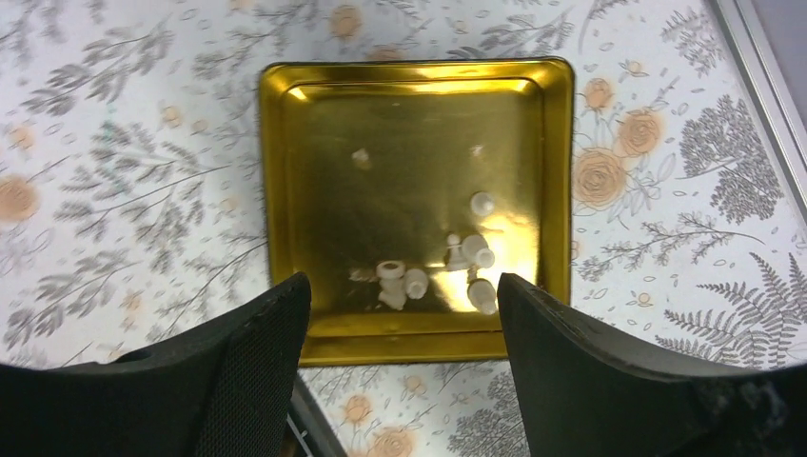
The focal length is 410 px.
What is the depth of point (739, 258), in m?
0.288
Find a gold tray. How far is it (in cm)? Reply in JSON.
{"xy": [393, 137], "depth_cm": 26.8}
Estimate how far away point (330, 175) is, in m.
0.270
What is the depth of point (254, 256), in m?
0.279
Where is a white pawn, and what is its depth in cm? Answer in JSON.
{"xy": [458, 264], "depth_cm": 27.8}
